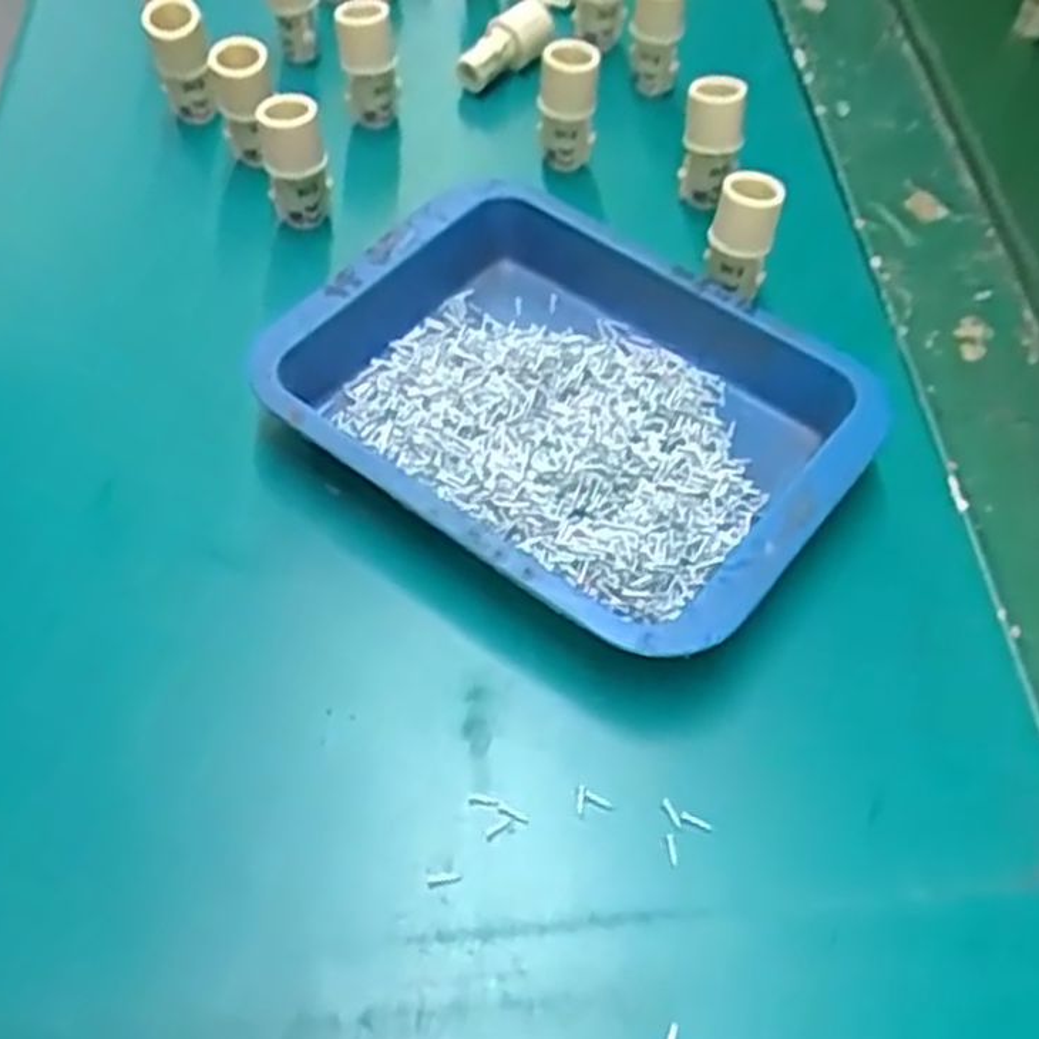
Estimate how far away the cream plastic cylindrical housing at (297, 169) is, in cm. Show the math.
Edge pixels: (281, 92), (307, 230)
Actual size ≈ 4.6 cm
Apparent size = √((307 − 281)² + (230 − 92)²) = 140 px
Focal length ≈ 1100 px
Depth = focal length × actual size / apparent size = 1100 × 4.6 / 140 = 36.1 cm
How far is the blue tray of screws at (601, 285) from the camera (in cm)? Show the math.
Edge pixels: (360, 254), (799, 555)
Actual size ≈ 15.4 cm
Apparent size = √((799 − 360)² + (555 − 254)²) = 532 px
Depth = focal length × actual size / apparent size = 1100 × 15.4 / 532 = 31.8 cm
